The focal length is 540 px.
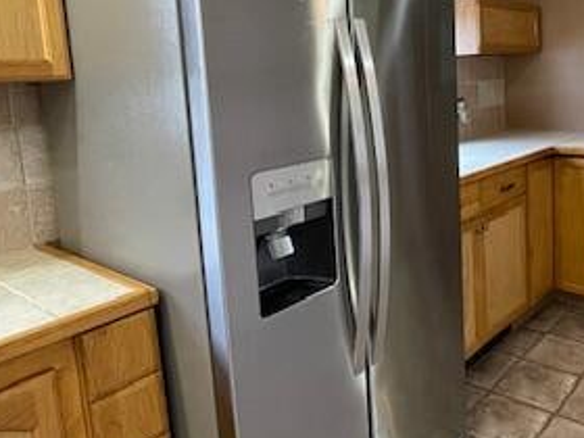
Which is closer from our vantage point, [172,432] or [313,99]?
[313,99]

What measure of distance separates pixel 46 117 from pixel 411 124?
3.34ft

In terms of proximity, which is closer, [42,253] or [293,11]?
[293,11]

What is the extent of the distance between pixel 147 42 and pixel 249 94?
25cm

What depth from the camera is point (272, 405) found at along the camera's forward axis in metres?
1.31

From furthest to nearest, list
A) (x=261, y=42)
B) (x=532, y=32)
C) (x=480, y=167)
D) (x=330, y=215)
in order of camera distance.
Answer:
(x=532, y=32) > (x=480, y=167) > (x=330, y=215) > (x=261, y=42)

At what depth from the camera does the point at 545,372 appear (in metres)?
2.25

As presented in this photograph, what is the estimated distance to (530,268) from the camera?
97.7 inches

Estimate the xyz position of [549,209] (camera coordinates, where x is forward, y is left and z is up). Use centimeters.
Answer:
(253, -130, 4)

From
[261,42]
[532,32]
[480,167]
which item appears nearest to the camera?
[261,42]

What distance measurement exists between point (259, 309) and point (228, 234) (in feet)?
0.62

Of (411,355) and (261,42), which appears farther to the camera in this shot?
(411,355)

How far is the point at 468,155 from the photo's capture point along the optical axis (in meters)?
2.42

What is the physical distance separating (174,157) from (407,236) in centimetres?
65

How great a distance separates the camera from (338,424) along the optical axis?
1455 mm

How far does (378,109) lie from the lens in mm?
1296

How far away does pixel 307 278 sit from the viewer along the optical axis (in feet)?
4.56

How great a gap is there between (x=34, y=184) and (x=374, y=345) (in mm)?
1059

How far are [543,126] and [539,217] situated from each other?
0.90m

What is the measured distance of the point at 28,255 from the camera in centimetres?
174

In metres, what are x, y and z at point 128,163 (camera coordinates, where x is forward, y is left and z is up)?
(1.37, 0.34, 0.14)

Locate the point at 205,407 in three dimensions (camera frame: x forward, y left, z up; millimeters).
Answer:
(1331, 153, -385)

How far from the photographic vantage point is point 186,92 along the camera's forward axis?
114 cm
